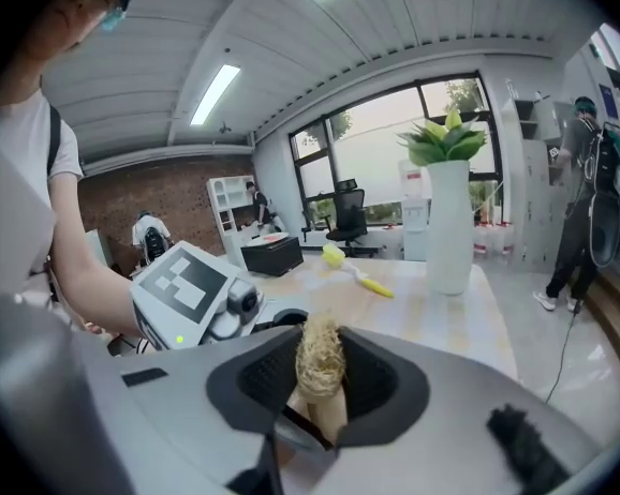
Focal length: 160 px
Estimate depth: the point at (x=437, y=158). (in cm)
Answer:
Close to 19.3 cm.
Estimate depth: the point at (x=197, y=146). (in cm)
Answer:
Close to 247.6 cm.
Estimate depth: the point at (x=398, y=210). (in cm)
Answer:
Close to 239.6 cm.
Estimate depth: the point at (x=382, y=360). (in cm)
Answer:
Close to 7.2 cm.
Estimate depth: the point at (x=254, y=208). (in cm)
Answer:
Close to 312.4 cm.
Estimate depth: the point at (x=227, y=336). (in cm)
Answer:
Close to 11.4 cm.
